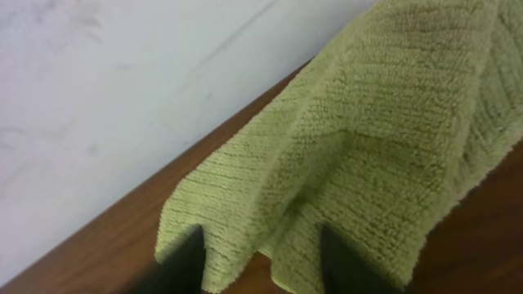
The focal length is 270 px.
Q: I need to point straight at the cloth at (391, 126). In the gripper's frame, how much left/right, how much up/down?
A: right 2.0 inches, then up 1.4 inches
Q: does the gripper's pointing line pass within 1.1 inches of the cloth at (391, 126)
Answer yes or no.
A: no
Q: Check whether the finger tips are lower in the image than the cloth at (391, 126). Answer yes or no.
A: yes
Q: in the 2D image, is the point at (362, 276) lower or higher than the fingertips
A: lower
